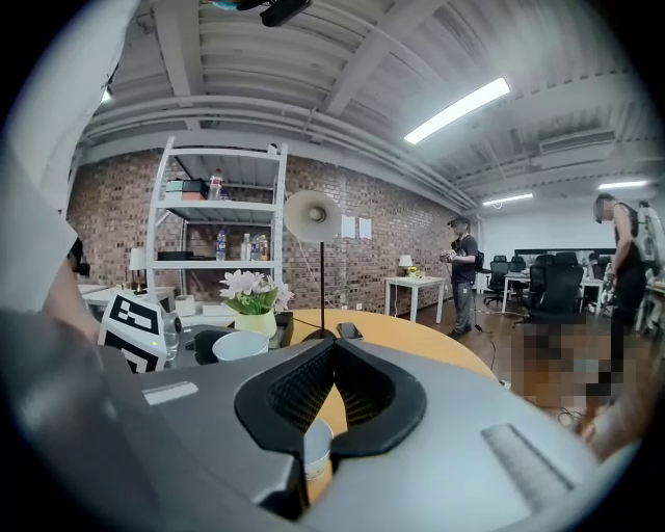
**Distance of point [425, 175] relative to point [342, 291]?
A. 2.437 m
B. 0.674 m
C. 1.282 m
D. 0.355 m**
A

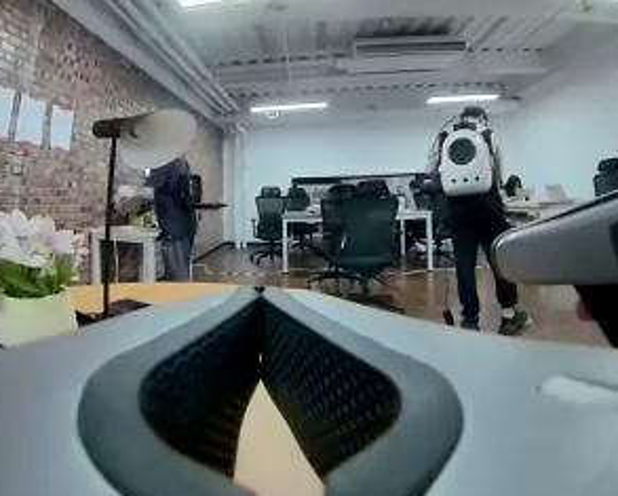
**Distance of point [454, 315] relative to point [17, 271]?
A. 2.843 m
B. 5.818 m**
A

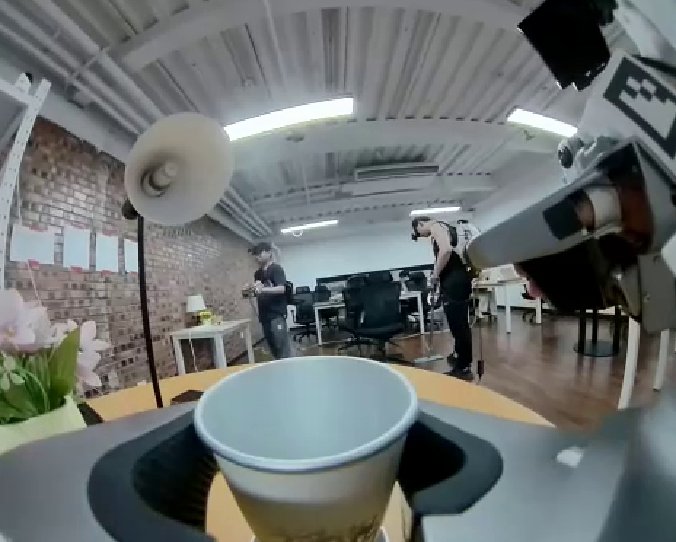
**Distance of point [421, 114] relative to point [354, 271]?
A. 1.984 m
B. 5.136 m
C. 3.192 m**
C

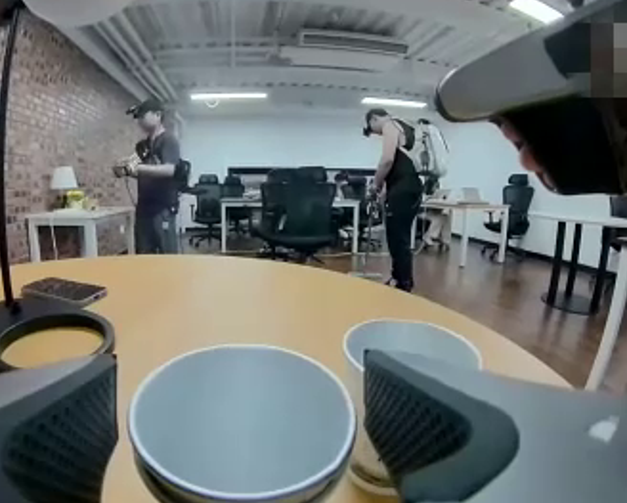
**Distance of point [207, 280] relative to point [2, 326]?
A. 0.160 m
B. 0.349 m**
B

